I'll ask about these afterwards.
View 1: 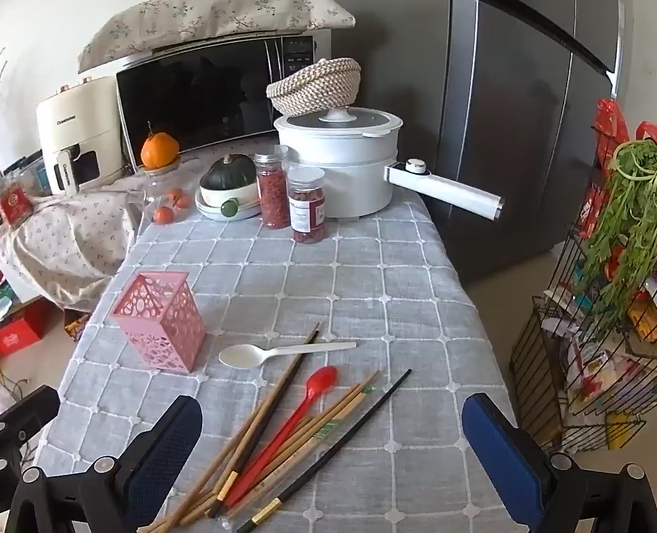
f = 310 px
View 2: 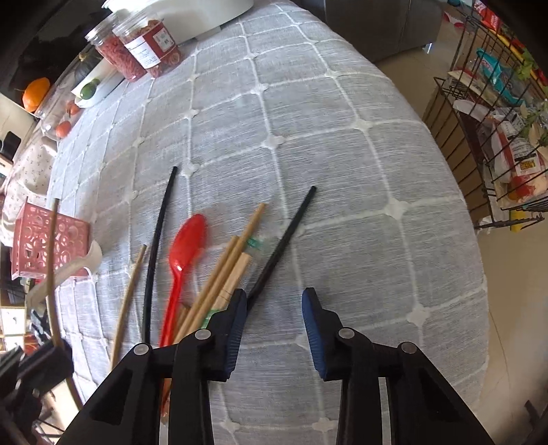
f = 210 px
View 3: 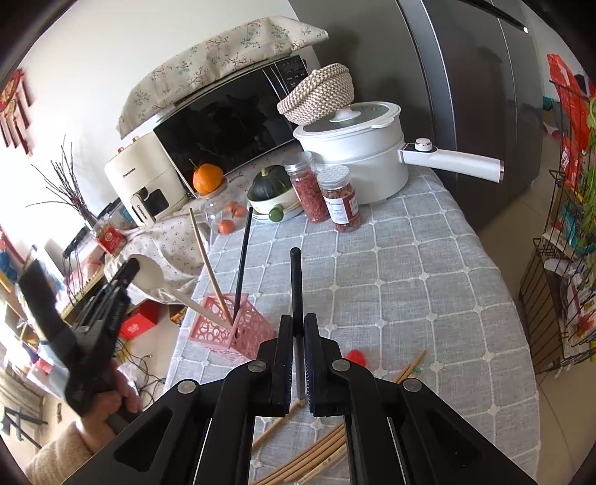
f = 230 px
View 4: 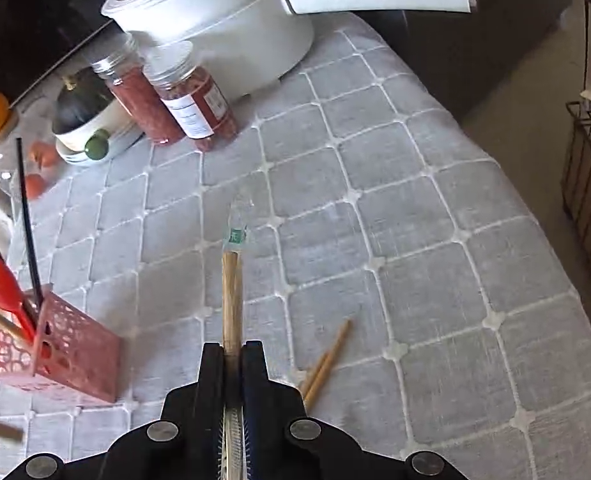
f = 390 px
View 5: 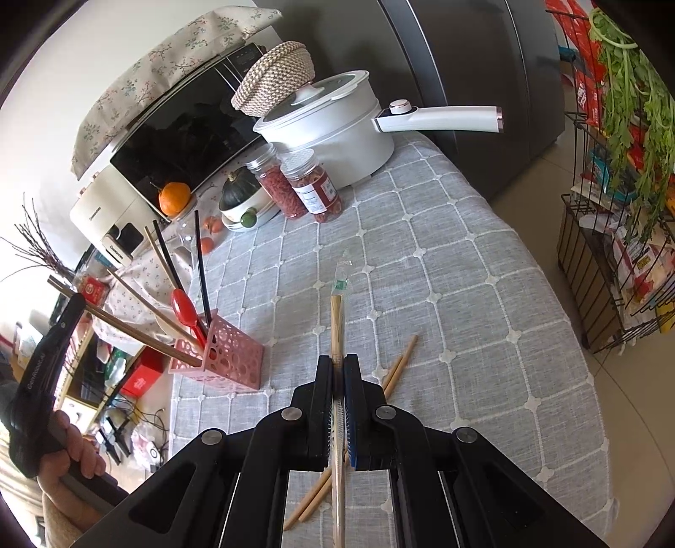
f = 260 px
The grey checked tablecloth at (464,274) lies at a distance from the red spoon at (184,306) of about 29.8 cm.
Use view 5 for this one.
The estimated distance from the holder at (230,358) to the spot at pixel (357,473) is 18.9 cm.
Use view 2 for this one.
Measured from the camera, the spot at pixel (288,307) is 12.5 cm away.
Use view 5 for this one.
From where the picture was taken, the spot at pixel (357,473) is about 20.9 cm away.
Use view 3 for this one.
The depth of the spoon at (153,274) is 24.1 cm.
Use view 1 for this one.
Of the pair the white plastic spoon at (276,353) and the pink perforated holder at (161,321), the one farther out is the white plastic spoon.
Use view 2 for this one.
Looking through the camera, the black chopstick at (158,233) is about 15.0 cm away.
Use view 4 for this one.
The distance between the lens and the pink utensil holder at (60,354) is 24.6 cm.
